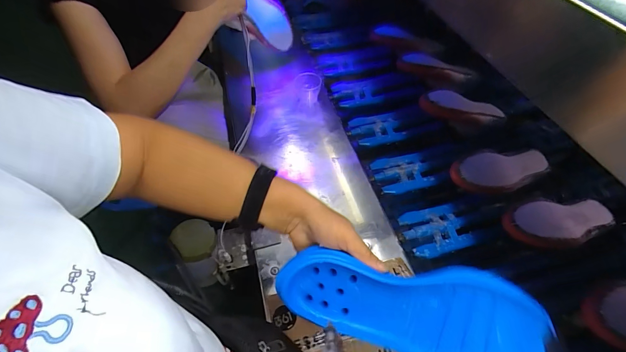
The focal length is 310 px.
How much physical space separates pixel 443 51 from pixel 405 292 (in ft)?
2.529

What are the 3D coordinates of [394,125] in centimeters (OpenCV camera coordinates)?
(19.9, -12.3, 75.7)

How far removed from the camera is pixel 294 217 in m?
0.343

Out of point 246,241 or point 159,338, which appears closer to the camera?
point 159,338

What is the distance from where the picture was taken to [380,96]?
827mm

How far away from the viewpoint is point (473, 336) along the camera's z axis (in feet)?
0.968

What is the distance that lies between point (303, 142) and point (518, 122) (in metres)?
0.469

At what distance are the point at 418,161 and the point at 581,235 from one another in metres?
0.308

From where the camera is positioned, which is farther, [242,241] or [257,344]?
[242,241]

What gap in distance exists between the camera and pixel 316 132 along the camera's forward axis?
0.702 metres

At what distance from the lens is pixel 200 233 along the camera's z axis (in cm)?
54.0

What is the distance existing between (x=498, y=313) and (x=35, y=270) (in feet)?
1.141

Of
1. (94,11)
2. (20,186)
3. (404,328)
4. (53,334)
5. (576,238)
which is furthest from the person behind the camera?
(94,11)

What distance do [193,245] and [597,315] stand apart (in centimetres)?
58.1

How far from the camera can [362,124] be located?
2.469 feet

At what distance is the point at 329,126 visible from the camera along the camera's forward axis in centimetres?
70.5

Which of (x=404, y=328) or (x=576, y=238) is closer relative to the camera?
(x=404, y=328)

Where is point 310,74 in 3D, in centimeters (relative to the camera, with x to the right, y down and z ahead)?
(-0.5, -24.1, 74.3)

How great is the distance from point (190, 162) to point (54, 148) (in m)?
0.123

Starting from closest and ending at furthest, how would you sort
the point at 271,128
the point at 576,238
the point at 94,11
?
1. the point at 576,238
2. the point at 94,11
3. the point at 271,128

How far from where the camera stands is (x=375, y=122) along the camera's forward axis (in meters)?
0.762

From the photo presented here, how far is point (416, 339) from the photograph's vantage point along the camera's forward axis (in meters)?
0.306

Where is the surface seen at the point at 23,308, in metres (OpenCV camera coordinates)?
(-0.133, 0.061, 0.146)
